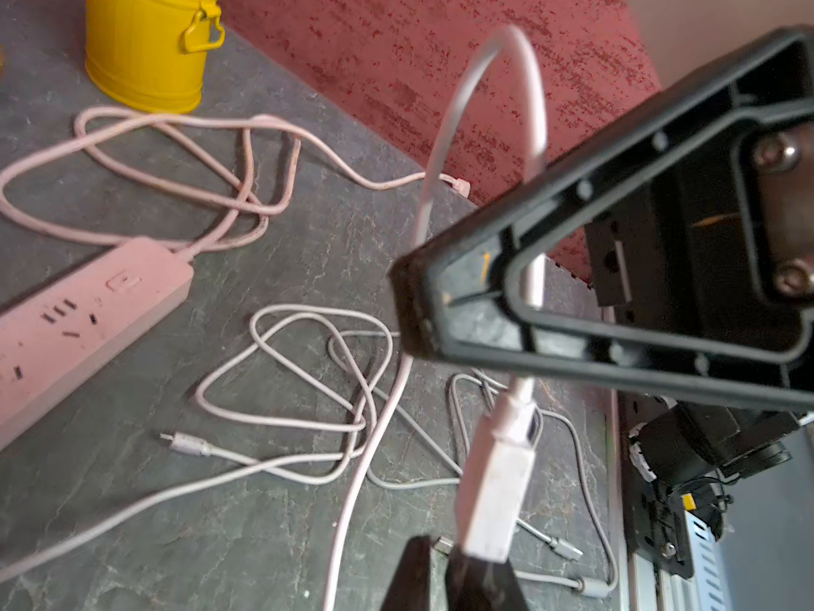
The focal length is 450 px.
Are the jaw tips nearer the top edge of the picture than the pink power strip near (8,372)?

no

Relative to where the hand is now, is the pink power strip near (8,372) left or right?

left

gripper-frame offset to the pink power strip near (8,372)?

8.6 inches to the left, then 1.7 inches down, then 4.8 inches forward

